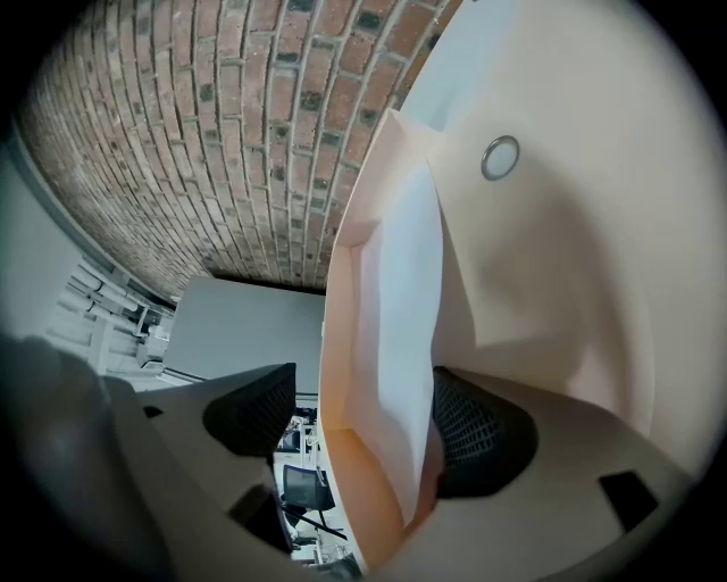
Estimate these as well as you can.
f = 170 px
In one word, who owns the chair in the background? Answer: Unknown
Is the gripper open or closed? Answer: The gripper is open.
How far does the spot at <428, 201> lie from the point of view of this shot? Answer in a sentence. Answer: The spot at <428, 201> sits 11.2 cm from the camera.
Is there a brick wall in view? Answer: Yes, a brick wall is in view.
From where this photo was taken, how far away is the spot at <402, 367>? Answer in a sentence. Answer: In this image, the depth of the spot at <402, 367> is roughly 11.7 cm.
Is distance camera to the spot at pixel <404, 306> smaller than 7 cm? True or false? Answer: false
Is the spot at <256, 213> nearer to the point the photo was taken from than the spot at <226, 337>? True or false? Answer: true
